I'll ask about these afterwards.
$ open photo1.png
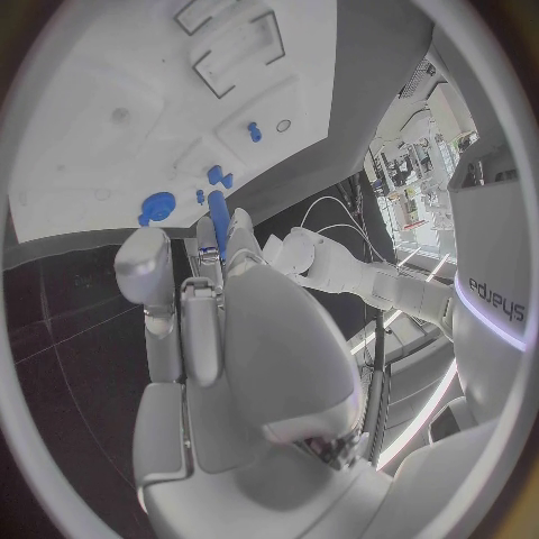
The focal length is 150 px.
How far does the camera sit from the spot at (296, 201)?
66.4 cm
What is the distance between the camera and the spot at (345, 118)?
20.5 cm
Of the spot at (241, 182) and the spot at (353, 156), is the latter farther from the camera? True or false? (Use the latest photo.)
true
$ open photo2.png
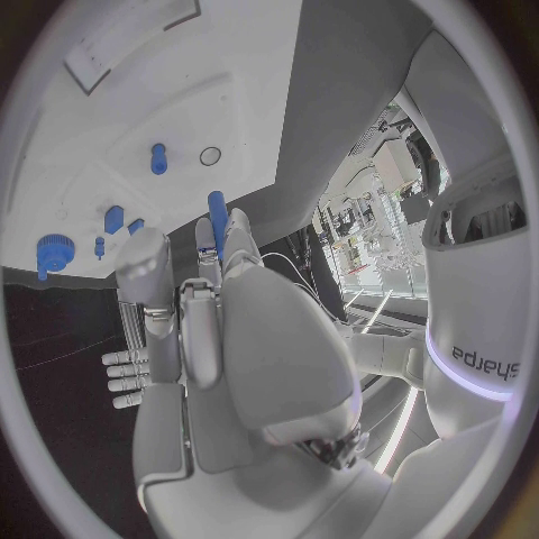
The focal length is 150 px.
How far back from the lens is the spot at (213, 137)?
11.6 cm
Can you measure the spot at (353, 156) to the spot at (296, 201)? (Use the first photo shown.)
31.4 cm
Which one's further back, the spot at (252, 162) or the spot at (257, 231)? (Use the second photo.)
the spot at (257, 231)
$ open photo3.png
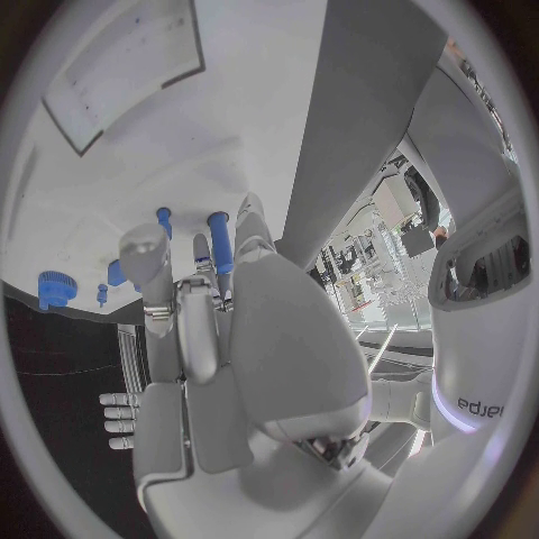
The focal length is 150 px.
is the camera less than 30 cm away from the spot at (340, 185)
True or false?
true
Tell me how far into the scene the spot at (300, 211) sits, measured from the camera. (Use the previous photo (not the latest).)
44.9 cm
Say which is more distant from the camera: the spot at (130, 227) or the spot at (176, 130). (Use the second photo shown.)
the spot at (130, 227)
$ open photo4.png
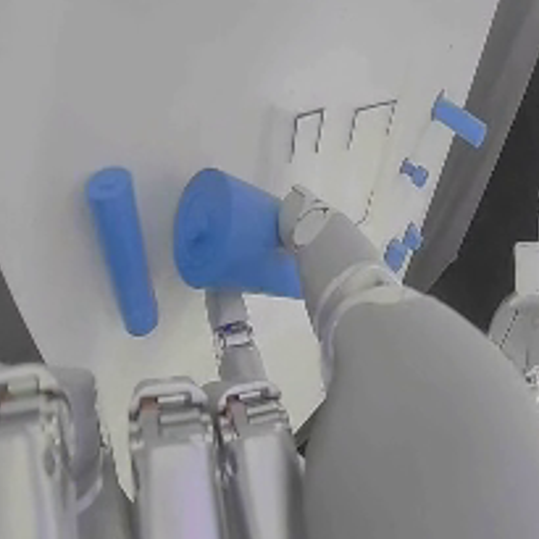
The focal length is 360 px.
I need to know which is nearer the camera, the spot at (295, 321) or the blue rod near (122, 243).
the blue rod near (122, 243)
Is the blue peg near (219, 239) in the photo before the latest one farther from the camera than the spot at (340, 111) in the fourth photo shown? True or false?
false
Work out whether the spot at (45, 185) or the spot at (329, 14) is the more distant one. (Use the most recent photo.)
the spot at (329, 14)
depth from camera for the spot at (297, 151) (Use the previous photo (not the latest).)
11.5 cm
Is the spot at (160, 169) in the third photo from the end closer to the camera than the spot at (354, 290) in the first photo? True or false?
true
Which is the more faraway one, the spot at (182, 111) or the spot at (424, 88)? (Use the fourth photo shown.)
the spot at (424, 88)
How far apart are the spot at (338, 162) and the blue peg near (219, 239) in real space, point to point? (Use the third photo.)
14.7 cm
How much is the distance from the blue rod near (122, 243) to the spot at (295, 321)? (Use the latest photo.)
15.3 cm
